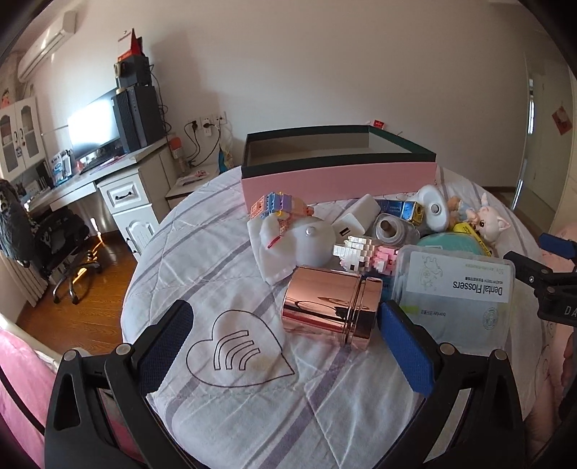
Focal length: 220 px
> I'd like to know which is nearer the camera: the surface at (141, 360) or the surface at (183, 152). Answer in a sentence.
Of the surface at (183, 152) and the surface at (141, 360), the one nearer the lens is the surface at (141, 360).
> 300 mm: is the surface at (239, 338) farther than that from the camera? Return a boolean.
false
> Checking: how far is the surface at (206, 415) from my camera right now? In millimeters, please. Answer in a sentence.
From the viewpoint of this photo, the surface at (206, 415) is 92 mm away.
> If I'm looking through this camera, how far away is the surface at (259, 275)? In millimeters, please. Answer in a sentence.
From where the picture was taken, the surface at (259, 275) is about 183 mm away.
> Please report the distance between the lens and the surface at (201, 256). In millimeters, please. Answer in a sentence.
Seen from the camera, the surface at (201, 256) lies at a depth of 208 mm.
